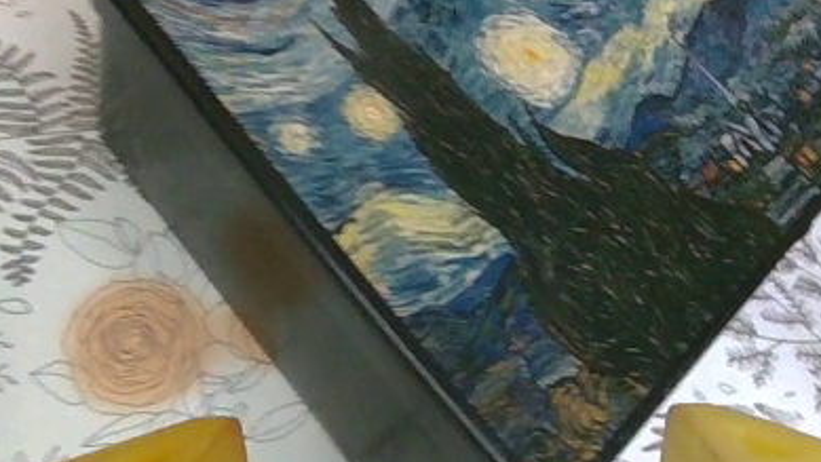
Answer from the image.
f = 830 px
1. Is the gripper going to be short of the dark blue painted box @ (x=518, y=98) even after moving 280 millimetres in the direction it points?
Nope.
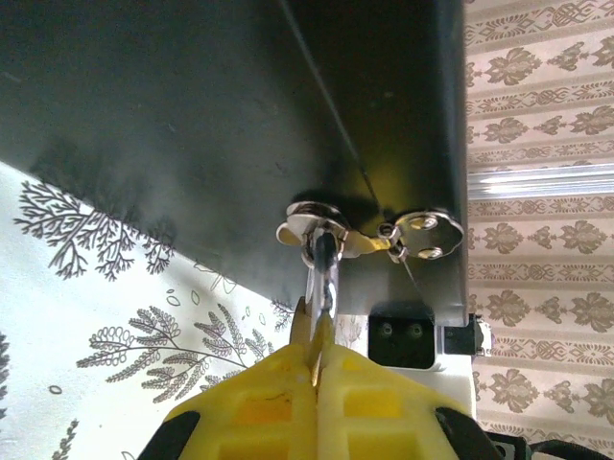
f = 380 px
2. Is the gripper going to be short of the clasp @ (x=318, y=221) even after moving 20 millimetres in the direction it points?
Nope.
